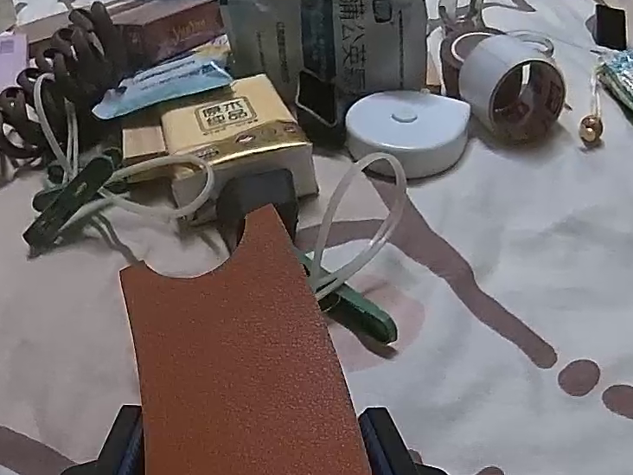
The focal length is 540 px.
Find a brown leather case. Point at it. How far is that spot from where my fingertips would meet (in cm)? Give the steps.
Where the fingertips would meet: pixel (259, 432), depth: about 12.9 cm
Brown leather case: pixel (251, 433), depth: about 10.0 cm
Ahead = object depth - fingertip depth = 10.0 - 12.9 = -2.9 cm
Right of the fingertips: about -0.2 cm
Down from the fingertips: about -0.8 cm
Distance = sqrt(ahead^2 + right^2 + down^2) = sqrt((-2.9)^2 + (-0.2)^2 + (-0.8)^2) = 3.0 cm
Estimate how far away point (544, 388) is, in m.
0.135
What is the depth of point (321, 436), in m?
0.098
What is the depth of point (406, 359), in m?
0.149
